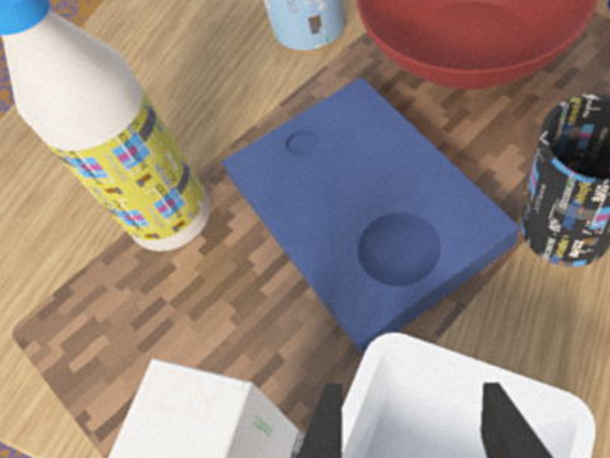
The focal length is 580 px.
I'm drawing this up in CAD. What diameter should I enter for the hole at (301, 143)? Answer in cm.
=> 2.4
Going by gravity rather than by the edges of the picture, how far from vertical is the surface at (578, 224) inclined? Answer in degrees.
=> 1
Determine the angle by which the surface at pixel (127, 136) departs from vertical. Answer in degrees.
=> 0
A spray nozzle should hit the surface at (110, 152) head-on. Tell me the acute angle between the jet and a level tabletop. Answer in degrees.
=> 0
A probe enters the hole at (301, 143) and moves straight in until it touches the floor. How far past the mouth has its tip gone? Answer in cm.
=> 0.4
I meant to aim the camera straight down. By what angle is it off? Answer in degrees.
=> 32
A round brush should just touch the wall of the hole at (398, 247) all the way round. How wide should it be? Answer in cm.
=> 5.3
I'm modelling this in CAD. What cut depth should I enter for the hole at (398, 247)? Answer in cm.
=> 1.4
